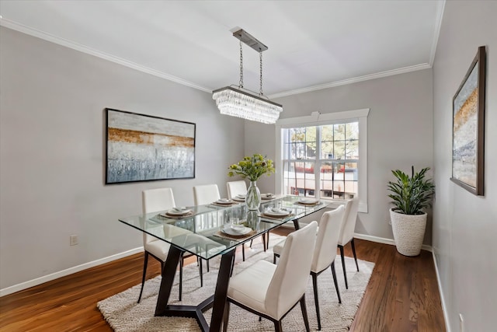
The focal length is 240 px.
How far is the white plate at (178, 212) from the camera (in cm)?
234.4
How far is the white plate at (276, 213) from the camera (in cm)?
229.1
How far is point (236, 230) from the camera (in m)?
1.771
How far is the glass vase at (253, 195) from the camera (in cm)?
254.5
